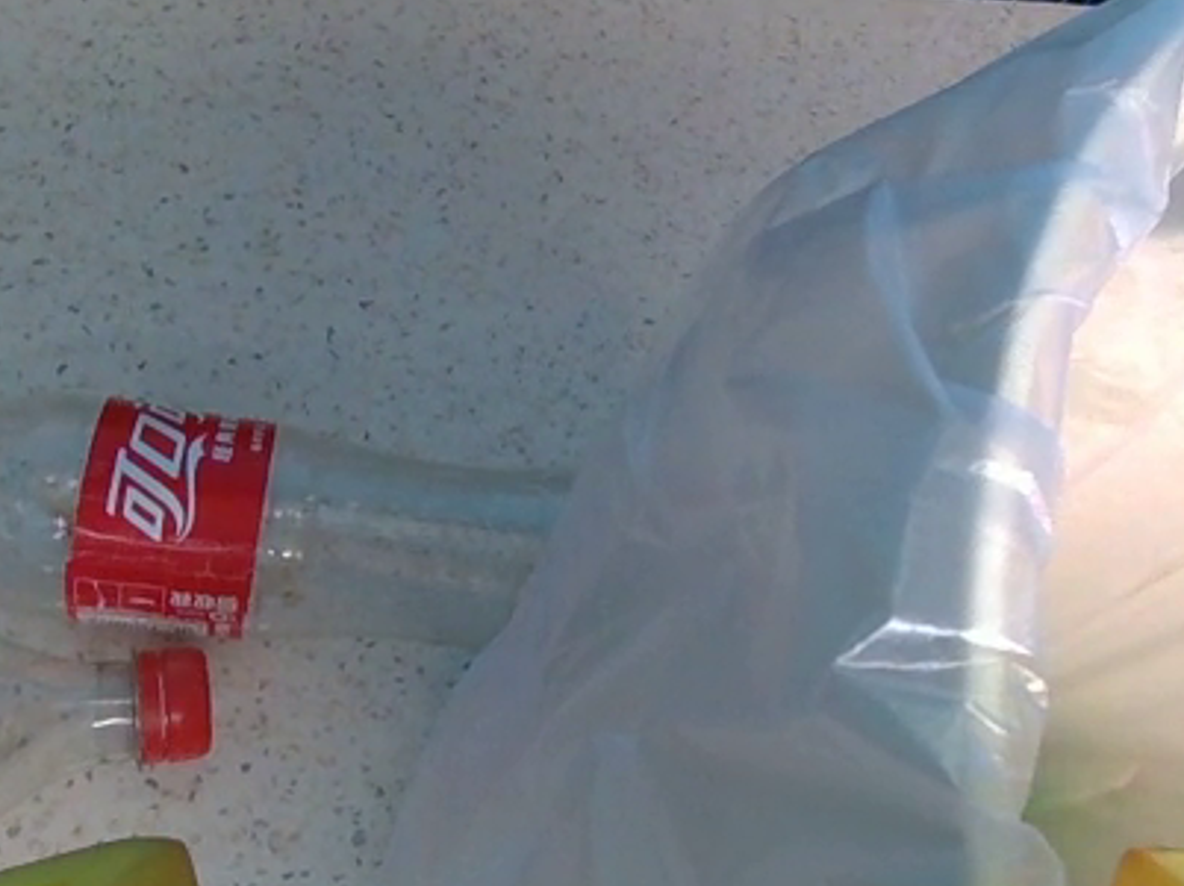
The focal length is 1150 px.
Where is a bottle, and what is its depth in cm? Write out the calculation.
Pixel: (98, 510)
Opposite edges: (125, 620), (158, 408)
Span in pixels = √((158 − 125)² + (620 − 408)²) = 215 px
True span ≈ 5.7 cm
Depth = focal length × true span / span in pixels = 1150 × 5.7 / 215 = 30.5 cm
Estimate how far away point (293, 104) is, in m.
0.43
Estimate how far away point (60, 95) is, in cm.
40.2
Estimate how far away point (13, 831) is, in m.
0.31
